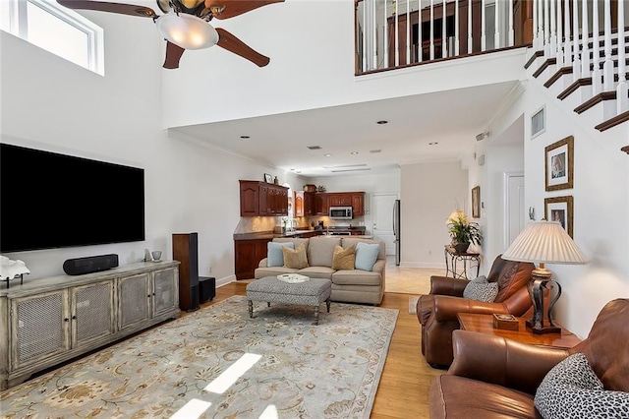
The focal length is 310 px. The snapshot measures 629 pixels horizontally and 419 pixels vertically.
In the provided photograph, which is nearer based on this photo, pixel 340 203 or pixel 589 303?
pixel 589 303

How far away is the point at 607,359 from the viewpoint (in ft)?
4.39

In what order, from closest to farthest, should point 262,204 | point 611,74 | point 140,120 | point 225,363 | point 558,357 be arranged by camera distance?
1. point 558,357
2. point 611,74
3. point 225,363
4. point 140,120
5. point 262,204

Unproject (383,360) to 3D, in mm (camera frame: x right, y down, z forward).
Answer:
(628, 1367, 2771)

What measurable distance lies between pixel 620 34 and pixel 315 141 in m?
4.06

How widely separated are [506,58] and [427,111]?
3.28 feet

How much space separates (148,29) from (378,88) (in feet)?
11.0

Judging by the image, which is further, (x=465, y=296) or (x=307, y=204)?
(x=307, y=204)

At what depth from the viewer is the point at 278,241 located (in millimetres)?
5527

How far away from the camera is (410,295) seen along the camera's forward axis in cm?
498

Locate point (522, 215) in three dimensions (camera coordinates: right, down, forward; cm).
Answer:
(293, 9, 431)

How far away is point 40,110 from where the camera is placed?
9.98 feet

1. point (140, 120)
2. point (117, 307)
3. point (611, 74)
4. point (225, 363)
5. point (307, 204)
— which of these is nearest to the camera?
point (611, 74)

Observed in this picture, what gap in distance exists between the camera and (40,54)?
10.0ft

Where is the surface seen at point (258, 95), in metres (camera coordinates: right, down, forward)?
(-0.72, -1.48, 3.98)

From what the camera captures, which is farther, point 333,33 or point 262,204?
point 262,204

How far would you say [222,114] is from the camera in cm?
418

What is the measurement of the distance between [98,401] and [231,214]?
4233 mm

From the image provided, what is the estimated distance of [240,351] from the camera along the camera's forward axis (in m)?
2.94

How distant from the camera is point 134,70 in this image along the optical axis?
407 cm

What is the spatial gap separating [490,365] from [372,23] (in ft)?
13.1

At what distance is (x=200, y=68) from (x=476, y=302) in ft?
14.3

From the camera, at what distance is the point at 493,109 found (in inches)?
151
